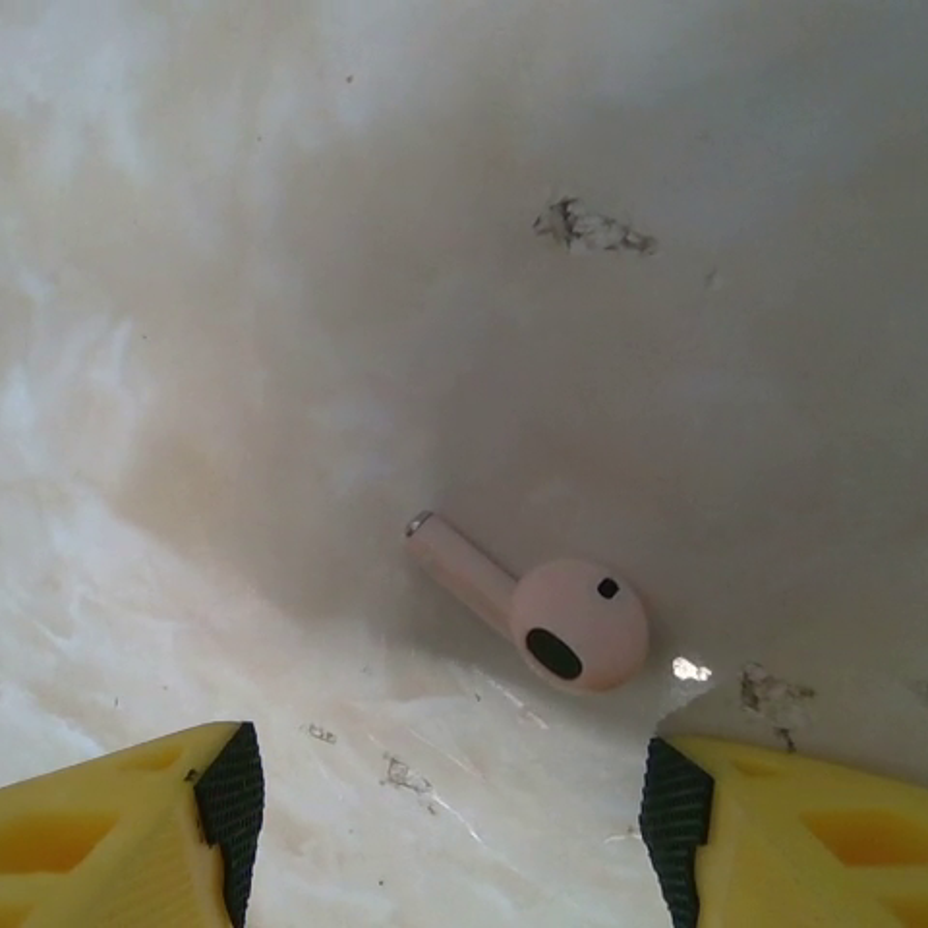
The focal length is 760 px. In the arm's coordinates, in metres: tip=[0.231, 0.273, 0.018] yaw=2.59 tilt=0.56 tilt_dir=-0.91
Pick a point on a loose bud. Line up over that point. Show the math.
Loose bud: at (569, 623)
Where the gripper would land: (497, 721)
Error right in the picture ≈ 0.010 m
Error up in the picture ≈ 0.018 m
Picture right, in the arm's axes = (cos(yaw), sin(yaw)) = (cos(2.59), sin(2.59)) = (-0.852, 0.524)
Picture up, in the arm's axes = (-sin(yaw), cos(yaw)) = (-0.524, -0.852)
Move = error right * picture right + error up * picture up = 0.010 * (-0.852, 0.524) + 0.018 * (-0.524, -0.852) = (-0.018, -0.010) m
Goal = tip + move = (0.231, 0.273) + (-0.018, -0.010) = (0.213, 0.263) m
Distance to move = sqrt((-0.018)^2 + (-0.010)^2) = 0.021 m
Lined up before the move (within 0.02 m)? 0.021 >= 0.02, so no
